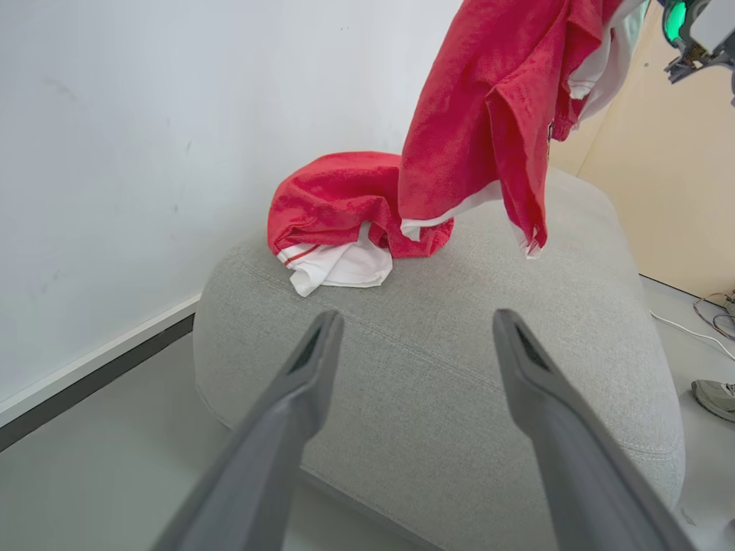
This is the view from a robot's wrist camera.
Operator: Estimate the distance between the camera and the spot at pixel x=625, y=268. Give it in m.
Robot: ~0.526 m
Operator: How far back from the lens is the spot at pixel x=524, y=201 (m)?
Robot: ~0.282 m
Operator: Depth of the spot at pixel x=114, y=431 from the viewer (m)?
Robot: ~0.557 m
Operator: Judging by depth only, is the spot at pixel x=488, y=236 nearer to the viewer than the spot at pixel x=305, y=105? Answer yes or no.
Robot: yes
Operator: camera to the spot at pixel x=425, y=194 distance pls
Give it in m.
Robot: ~0.316 m
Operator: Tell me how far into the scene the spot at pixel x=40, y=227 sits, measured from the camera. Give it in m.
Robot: ~0.457 m
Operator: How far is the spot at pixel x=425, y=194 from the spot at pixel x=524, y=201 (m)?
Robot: ~0.081 m
